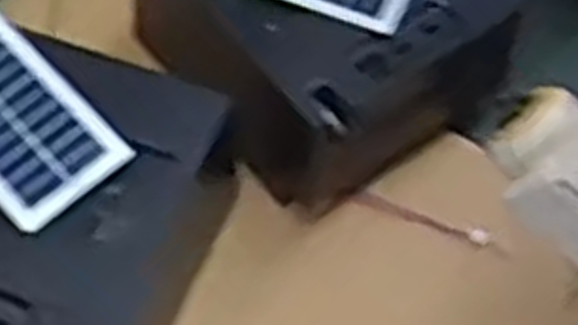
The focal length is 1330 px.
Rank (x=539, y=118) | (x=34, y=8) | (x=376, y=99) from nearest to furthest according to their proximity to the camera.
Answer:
(x=539, y=118), (x=376, y=99), (x=34, y=8)

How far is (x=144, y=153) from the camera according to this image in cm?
52.4

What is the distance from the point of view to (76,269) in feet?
1.64

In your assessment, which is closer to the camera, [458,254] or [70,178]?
[70,178]

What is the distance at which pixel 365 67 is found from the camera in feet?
1.81

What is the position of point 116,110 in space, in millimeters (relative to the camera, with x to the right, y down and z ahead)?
(-70, -21, 533)

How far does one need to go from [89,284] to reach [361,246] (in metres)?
0.13

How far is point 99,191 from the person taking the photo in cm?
52.1

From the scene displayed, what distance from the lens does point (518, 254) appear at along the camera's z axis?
56.4 centimetres

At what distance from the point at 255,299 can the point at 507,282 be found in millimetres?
106

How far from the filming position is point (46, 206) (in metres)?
0.51

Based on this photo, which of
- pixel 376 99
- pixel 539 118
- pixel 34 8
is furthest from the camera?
pixel 34 8

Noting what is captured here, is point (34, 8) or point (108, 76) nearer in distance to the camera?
point (108, 76)

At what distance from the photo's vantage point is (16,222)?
50.9 centimetres

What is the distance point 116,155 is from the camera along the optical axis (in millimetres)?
522

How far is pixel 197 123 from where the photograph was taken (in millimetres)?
525

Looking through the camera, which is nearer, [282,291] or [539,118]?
[539,118]

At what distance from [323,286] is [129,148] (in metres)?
0.11

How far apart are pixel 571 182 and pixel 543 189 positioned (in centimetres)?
1.0

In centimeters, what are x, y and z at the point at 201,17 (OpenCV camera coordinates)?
(-3.8, -6.2, 56.9)

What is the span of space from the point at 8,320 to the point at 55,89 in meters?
0.10

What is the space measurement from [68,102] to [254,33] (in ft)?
0.28

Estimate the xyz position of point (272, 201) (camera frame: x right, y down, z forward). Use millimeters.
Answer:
(-7, 17, 591)
